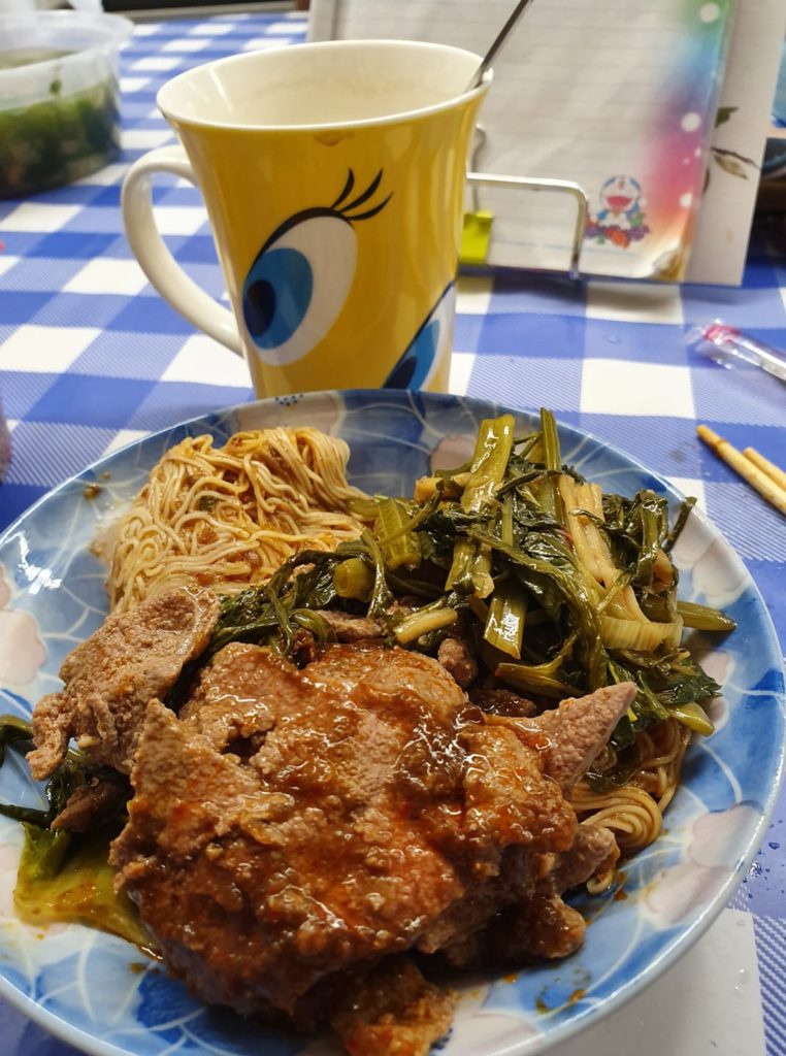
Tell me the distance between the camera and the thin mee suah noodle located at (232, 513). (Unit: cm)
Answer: 39.0
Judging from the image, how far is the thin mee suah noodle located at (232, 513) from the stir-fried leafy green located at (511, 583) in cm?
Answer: 10.6
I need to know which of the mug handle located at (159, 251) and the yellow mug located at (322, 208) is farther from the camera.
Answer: mug handle
